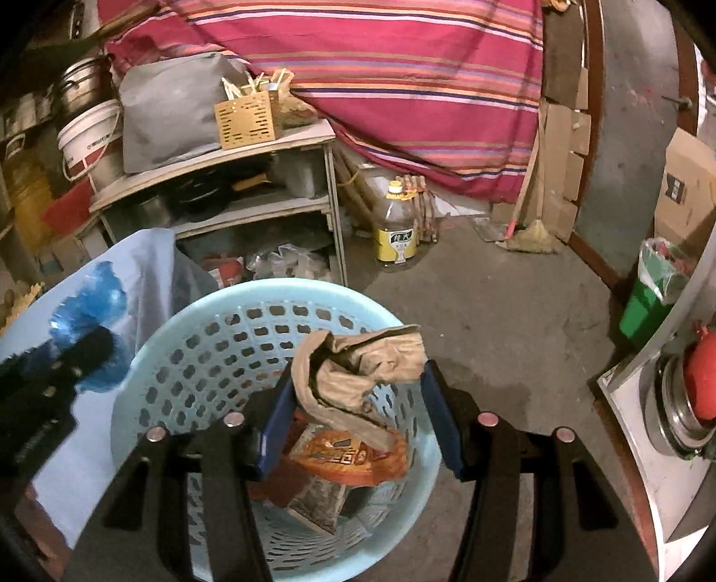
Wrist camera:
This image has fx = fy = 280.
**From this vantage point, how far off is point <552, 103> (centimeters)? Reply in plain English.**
Maybe 85.6 centimetres.

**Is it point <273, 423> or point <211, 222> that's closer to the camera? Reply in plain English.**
Looks like point <273, 423>.

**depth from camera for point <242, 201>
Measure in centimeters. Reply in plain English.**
About 75.8 centimetres.

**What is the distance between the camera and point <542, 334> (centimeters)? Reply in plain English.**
Looks like 77.8 centimetres.

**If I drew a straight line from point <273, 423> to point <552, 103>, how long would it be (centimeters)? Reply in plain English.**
Roughly 156.2 centimetres in a straight line.

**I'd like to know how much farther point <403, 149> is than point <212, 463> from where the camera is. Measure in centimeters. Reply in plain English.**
My estimate is 90.4 centimetres.

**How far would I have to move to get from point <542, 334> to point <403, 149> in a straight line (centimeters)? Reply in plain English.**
I'd say 83.9 centimetres.

